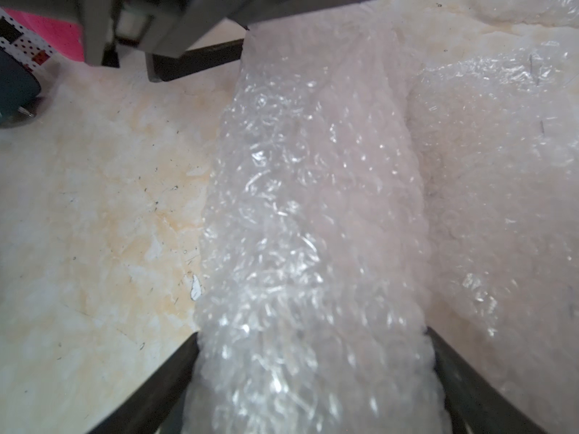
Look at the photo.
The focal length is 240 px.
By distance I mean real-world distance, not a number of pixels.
How distant is the point at <106, 336> from the point at <508, 387>? -> 23.9 cm
Straight-line distance, the point at <561, 378> to the point at <116, 330>? -> 25.4 cm
How far away does the point at <146, 131> sit from the point where this was shot? -> 24.7 cm
Depth of the point at <569, 107> from the viewer? -> 13.4 cm
How far does the point at <426, 133> lie from the point of view of this shot? -> 15.7 cm
